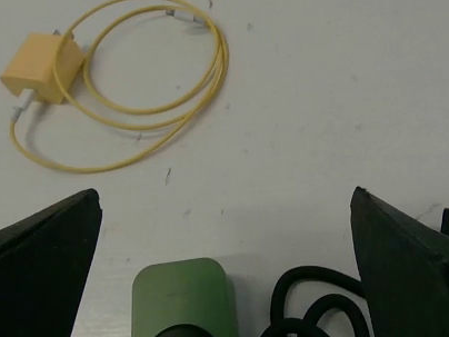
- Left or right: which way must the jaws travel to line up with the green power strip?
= left
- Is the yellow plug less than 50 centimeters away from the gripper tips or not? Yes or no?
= Yes.
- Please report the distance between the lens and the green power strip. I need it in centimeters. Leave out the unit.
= 19.1
